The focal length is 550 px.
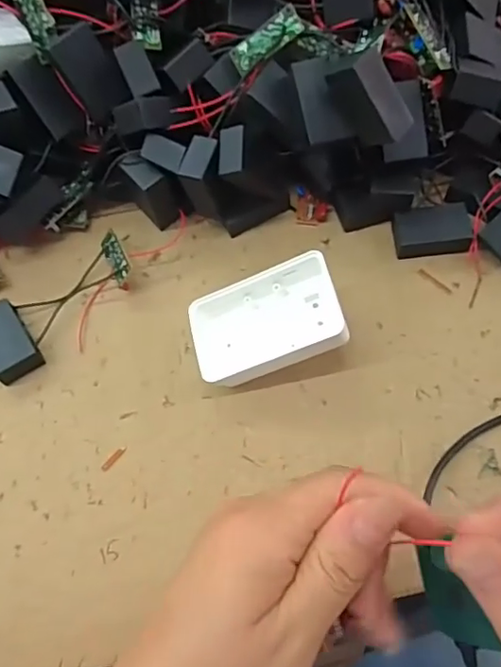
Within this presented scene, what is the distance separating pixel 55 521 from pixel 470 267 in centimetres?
30.2

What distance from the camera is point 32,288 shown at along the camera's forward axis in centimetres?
39.0

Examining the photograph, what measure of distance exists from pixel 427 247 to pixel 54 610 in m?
0.312

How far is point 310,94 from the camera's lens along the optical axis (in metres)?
0.324

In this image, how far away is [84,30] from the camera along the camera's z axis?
1.117 feet

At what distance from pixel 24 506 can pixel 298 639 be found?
0.216 meters

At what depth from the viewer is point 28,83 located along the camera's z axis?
359 mm

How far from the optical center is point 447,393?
0.331m

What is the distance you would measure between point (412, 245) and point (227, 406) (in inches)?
6.35

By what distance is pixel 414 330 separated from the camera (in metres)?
0.350

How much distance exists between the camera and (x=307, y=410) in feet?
1.092

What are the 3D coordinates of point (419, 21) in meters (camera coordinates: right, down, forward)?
(0.101, -0.187, 0.333)

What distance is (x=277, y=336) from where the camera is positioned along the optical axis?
334 millimetres

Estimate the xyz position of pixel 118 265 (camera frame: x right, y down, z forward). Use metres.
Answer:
(-0.086, -0.044, 0.368)

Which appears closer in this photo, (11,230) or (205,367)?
(205,367)

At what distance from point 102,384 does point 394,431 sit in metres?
0.183

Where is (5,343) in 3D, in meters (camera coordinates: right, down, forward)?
(-0.152, 0.007, 0.351)

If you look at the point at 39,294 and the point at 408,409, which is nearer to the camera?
the point at 408,409

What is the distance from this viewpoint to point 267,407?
0.337 m

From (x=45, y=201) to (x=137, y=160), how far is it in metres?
0.070
